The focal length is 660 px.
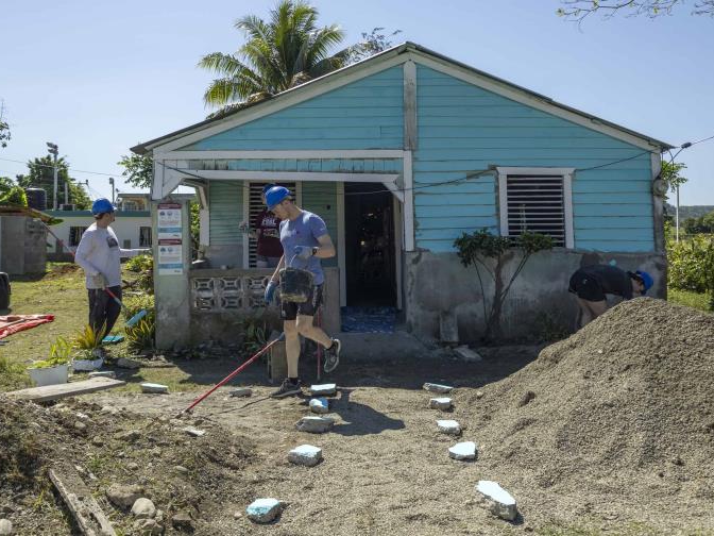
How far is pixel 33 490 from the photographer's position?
3472 mm

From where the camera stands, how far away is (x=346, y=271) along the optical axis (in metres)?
12.8

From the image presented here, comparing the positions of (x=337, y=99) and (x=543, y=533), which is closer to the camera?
(x=543, y=533)

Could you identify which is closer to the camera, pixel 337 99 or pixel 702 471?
pixel 702 471

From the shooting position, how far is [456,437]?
5.14m

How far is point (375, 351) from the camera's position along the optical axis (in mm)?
8676

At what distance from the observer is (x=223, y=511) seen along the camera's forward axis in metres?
3.75

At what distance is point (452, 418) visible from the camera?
5727mm

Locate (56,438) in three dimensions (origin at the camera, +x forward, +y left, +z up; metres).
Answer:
(4.02, 1.83, -1.04)

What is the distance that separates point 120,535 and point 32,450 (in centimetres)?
82

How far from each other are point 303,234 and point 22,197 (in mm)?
23863

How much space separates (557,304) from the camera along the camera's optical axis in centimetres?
969

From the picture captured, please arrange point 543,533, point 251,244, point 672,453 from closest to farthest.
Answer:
point 543,533
point 672,453
point 251,244

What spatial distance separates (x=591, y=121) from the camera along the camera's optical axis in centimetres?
968

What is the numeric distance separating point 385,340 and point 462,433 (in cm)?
355

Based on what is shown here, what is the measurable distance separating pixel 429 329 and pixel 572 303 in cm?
214

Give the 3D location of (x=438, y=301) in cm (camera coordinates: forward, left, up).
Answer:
(950, -116, -48)

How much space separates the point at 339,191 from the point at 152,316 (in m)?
4.02

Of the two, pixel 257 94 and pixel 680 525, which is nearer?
pixel 680 525

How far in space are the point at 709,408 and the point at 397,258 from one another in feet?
24.3

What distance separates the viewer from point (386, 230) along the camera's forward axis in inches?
522

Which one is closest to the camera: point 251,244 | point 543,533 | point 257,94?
point 543,533

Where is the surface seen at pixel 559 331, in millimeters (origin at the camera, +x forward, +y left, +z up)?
(9496, -2883, -900)
